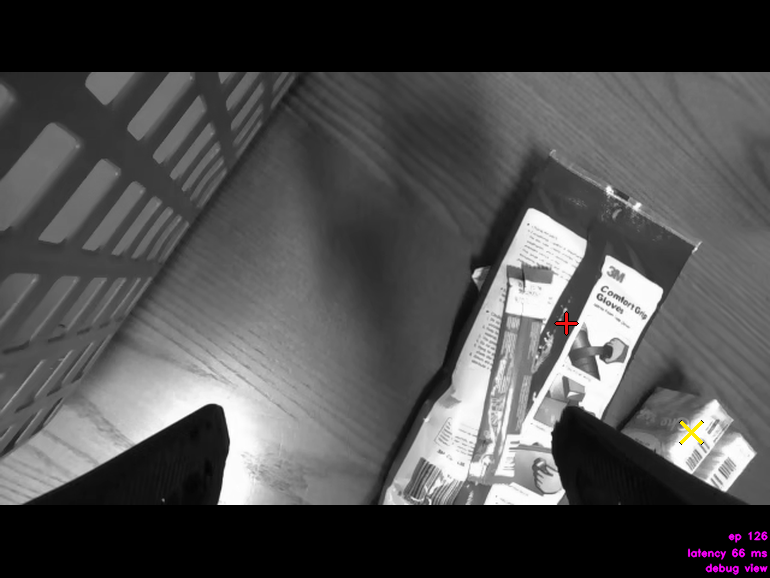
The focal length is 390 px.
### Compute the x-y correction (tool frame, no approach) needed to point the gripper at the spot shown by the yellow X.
22.1cm to the right, then 14.5cm down

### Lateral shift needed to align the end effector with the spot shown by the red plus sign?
12.6cm to the right

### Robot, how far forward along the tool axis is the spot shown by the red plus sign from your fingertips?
16.6cm

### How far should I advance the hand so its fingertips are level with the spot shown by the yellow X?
13.7cm

